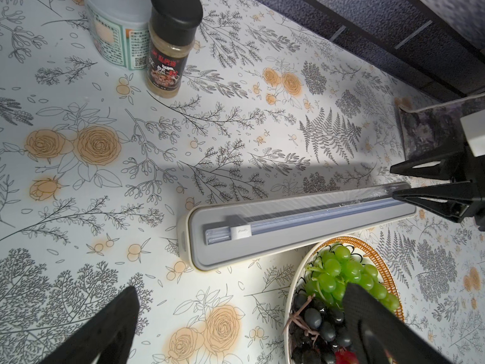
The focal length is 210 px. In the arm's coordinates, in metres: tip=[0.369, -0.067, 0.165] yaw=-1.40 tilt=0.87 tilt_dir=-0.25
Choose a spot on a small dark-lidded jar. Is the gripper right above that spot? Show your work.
Small dark-lidded jar: at (177, 12)
Going straight down, the gripper lands at: (178, 266)
Offset right in the picture ≈ -0.036 m
Offset up in the picture ≈ 0.179 m
Picture right, in the arm's axes = (cos(yaw), sin(yaw)) = (cos(-1.40), sin(-1.40)) = (0.170, -0.985)
Picture up, in the arm's axes = (-sin(yaw), cos(yaw)) = (0.985, 0.170)
Move = offset right × picture right + offset up × picture up = -0.036 × (0.170, -0.985) + 0.179 × (0.985, 0.170) = (0.170, 0.066) m
New position = tip + move = (0.369, -0.067) + (0.170, 0.066) = (0.539, -0.001) m
Distance to move = √(0.170² + 0.066²) = 0.182 m
Lined up (within 0.02 m)? 0.182 ≥ 0.02, so no
